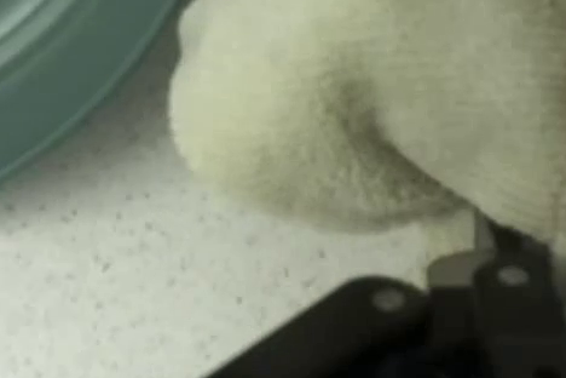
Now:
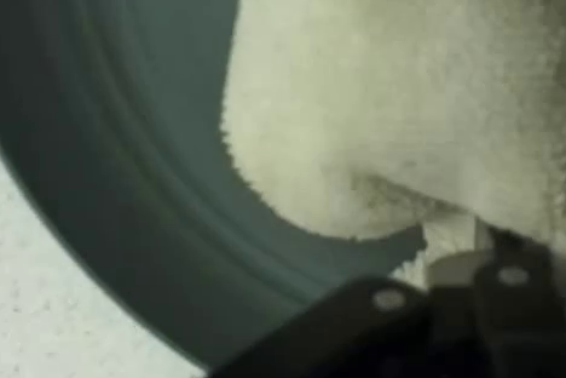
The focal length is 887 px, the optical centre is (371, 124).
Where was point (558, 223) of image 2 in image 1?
moved
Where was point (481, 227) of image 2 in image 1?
moved
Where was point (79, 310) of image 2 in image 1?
out of view
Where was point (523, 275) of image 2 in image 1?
on the gripper
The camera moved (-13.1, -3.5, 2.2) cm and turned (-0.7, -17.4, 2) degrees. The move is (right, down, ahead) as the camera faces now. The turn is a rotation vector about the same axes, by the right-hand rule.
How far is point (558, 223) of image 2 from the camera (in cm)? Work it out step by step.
Match in image 1: it moved, so can't triangulate
Estimated depth ≈ 14.7 cm
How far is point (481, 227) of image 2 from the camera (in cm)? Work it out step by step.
Match in image 1: it moved, so can't triangulate
Estimated depth ≈ 16.0 cm
